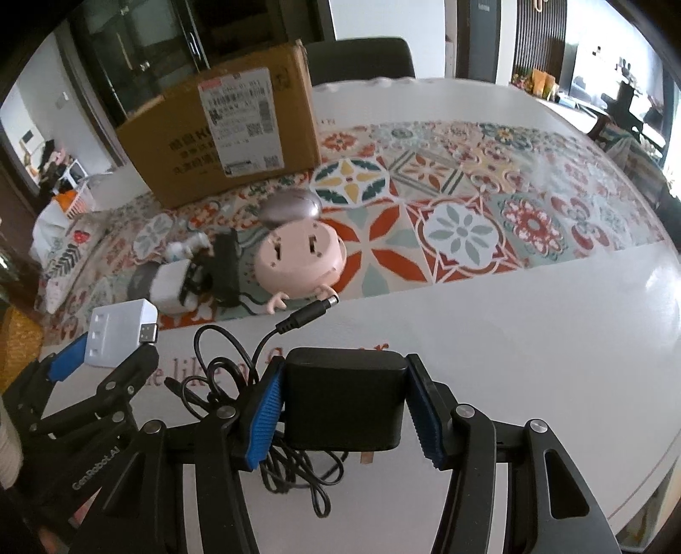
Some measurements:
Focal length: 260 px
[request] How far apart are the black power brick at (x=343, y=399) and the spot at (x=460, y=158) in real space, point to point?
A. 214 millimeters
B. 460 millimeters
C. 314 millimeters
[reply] C.
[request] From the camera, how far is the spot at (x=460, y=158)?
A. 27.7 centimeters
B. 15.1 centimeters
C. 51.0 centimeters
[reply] A.
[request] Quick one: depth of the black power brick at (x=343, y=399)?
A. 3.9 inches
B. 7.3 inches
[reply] A.
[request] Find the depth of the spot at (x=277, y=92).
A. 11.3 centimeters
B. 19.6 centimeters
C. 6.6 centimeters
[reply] B.
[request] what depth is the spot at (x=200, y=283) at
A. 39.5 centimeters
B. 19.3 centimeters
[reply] B.
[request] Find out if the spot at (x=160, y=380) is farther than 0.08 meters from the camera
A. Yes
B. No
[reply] A.
